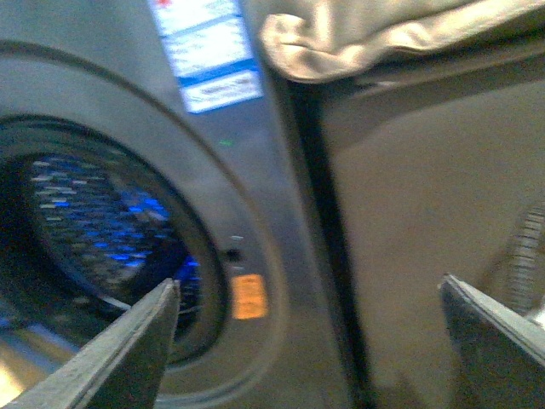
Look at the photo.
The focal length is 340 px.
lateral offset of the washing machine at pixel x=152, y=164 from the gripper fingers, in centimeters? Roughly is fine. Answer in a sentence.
To line the gripper up with the washing machine at pixel x=152, y=164, it needs to move 12 cm to the left.
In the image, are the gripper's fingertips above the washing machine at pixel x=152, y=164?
No.
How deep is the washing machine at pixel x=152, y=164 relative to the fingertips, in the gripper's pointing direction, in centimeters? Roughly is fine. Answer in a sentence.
Projected onto the approach axis, the distance from the fingertips to the washing machine at pixel x=152, y=164 comes to 22 cm.
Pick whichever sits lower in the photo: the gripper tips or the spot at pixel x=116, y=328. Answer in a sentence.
The spot at pixel x=116, y=328 is lower in the photo.
